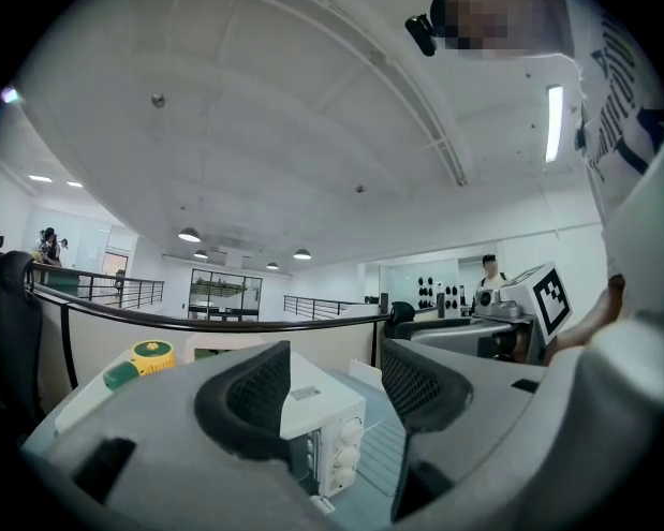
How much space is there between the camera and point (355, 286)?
192.92 inches

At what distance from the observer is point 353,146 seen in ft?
7.857

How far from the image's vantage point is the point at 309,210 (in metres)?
4.401

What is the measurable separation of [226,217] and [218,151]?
2.379 m

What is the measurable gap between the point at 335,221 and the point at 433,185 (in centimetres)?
288.5

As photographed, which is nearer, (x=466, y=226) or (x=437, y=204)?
(x=466, y=226)

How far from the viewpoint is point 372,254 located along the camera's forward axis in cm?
409.1

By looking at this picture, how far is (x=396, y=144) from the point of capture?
223.2cm

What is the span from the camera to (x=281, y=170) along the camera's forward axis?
9.845 ft

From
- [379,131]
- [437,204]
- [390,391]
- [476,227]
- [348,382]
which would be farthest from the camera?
[437,204]

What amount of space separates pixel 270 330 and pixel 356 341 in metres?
0.635

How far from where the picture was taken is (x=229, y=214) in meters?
4.248

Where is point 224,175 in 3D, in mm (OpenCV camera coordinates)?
(-2410, -2010, 2967)

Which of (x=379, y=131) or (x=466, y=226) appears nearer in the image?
(x=379, y=131)

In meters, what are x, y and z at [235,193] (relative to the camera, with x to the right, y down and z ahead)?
(-2.490, -1.842, 3.617)

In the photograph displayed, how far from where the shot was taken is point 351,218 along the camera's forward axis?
15.527ft

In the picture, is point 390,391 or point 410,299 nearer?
point 390,391

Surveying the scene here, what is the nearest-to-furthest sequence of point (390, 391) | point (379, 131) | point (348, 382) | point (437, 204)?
point (390, 391), point (348, 382), point (379, 131), point (437, 204)

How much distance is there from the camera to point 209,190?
127.25 inches

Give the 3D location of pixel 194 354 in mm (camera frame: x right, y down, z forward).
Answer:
(-215, 141, 192)

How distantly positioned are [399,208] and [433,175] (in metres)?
1.116

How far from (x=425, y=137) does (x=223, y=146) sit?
3.527 metres

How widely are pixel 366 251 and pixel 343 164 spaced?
2240 mm
